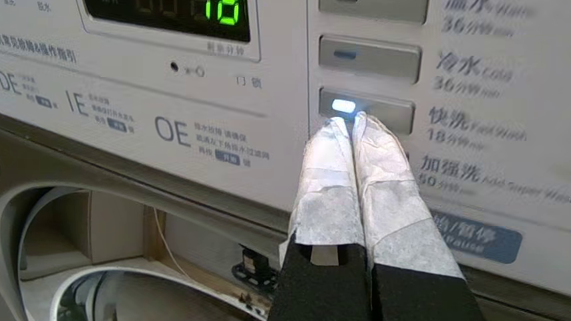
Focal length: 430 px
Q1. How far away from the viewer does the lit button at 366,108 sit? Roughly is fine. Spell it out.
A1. Thirteen centimetres

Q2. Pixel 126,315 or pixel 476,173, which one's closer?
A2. Pixel 476,173

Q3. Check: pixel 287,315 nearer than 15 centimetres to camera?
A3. Yes

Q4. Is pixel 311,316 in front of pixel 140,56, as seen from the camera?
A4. Yes

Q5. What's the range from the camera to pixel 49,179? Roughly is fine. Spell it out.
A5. Twenty-five centimetres

